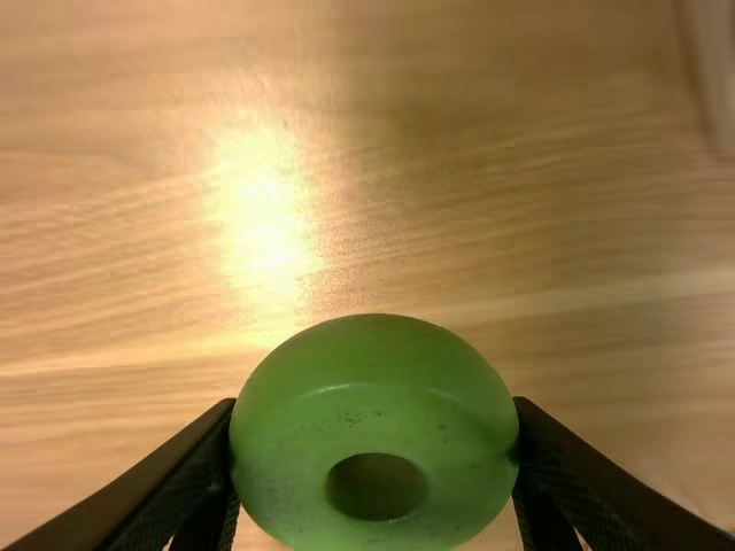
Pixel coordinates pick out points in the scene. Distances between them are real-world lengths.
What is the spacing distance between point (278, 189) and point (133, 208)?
0.202 feet

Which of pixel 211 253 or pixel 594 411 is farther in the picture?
pixel 594 411

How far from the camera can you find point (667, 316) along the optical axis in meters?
0.209

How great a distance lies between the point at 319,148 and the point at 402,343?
12.2cm

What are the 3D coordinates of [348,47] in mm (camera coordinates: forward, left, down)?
(159, 8, -81)

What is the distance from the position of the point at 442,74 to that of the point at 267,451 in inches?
5.64

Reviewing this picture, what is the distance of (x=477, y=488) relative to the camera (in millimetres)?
74

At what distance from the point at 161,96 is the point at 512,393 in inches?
8.14

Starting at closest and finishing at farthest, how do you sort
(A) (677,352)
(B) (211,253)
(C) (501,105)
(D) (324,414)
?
(D) (324,414), (C) (501,105), (B) (211,253), (A) (677,352)

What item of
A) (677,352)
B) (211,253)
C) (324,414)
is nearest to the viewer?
(324,414)

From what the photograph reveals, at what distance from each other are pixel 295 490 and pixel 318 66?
14.2 cm

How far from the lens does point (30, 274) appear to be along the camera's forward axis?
0.198 metres

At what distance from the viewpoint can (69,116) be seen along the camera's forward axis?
0.169m

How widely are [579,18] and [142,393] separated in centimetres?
25.3

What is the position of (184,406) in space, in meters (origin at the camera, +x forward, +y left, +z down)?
(0.232, 0.097, 0.069)

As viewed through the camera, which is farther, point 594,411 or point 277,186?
point 594,411

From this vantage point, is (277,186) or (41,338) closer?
(277,186)

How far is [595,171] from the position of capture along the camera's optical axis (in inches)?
7.06

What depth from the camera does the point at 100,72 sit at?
16.2cm

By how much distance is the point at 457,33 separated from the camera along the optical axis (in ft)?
0.517

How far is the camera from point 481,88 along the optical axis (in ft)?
0.543

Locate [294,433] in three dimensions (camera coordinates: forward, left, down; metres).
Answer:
(0.069, 0.012, 0.025)

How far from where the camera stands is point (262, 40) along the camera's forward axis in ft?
0.519
